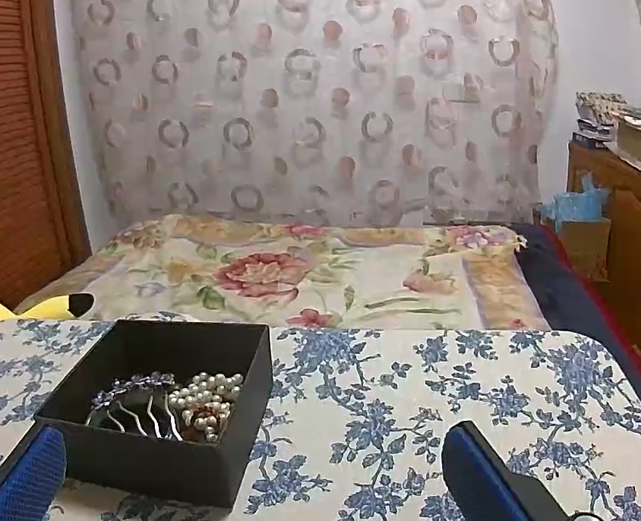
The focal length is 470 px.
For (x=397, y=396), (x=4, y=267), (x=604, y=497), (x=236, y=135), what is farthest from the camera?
(x=236, y=135)

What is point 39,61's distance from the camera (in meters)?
1.167

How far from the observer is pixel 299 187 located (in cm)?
223.0

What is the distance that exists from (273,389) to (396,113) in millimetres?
1919

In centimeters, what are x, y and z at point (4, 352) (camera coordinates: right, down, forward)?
(-33.5, 9.5, 41.0)

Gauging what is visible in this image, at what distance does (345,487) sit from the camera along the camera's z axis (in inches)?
10.39

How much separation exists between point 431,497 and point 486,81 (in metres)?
2.077

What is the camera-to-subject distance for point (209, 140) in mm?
2166

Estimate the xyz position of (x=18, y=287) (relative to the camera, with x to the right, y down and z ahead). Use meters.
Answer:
(-0.844, 0.064, 1.120)

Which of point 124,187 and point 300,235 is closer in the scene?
point 300,235

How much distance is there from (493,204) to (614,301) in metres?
0.767

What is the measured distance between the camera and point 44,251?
1251mm

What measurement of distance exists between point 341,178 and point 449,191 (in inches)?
20.59

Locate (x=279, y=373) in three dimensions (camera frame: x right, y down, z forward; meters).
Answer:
(-0.033, 0.093, 0.377)

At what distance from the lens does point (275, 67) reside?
203.2 cm

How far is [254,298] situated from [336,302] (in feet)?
0.655

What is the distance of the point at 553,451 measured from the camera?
0.907ft

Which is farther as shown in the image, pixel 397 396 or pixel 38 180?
pixel 38 180

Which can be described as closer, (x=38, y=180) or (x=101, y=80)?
(x=38, y=180)

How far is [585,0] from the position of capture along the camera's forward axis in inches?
68.41

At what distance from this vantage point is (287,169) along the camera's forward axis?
220.3 centimetres

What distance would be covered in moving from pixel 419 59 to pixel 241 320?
1.553 m

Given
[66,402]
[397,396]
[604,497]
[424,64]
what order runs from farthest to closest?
[424,64] → [397,396] → [66,402] → [604,497]
